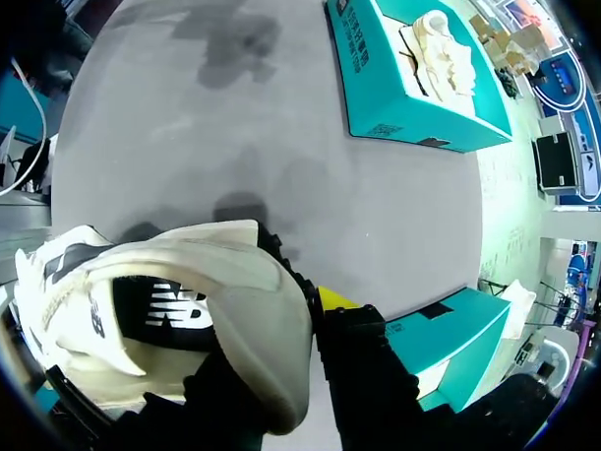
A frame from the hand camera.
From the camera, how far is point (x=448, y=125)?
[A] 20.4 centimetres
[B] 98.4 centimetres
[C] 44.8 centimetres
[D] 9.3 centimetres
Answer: [A] 20.4 centimetres
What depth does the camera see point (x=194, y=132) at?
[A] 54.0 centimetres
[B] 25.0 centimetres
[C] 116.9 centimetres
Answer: [B] 25.0 centimetres
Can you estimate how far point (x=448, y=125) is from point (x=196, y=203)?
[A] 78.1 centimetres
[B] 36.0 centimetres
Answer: [B] 36.0 centimetres
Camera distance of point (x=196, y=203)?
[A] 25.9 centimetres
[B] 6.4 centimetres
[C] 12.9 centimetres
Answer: [A] 25.9 centimetres
